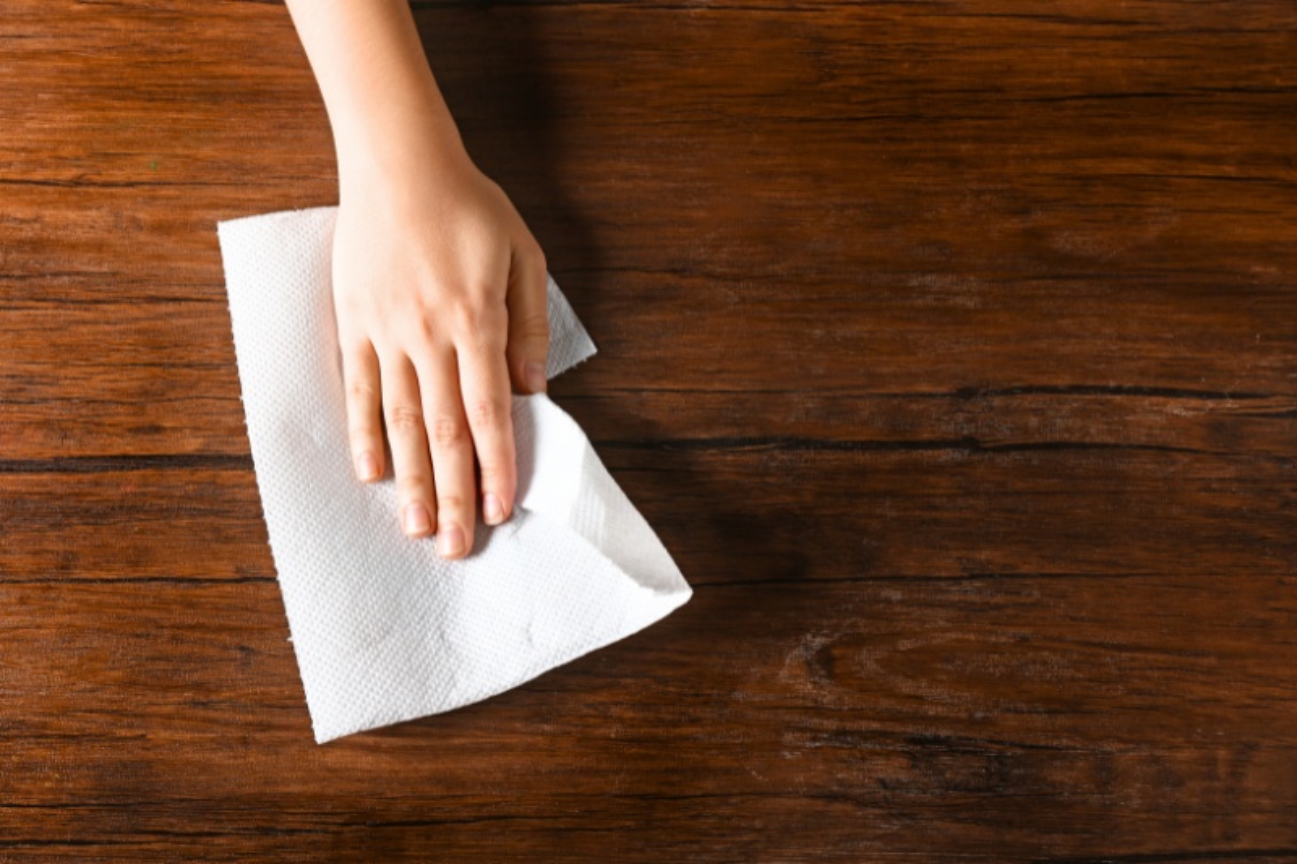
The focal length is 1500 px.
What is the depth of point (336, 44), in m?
0.68
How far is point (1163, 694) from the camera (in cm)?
68.5
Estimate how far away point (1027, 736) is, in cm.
68.0
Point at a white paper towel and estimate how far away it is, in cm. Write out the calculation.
Position in the image: (359, 543)
Opposite edges: (218, 227), (548, 665)
Span in the image = √((548 - 218)² + (665 - 227)²) = 548 px
Physical span ≈ 24.0 cm
Distance from the camera = focal length × physical span / span in the image = 1500 × 24.0 / 548 = 65.7 cm
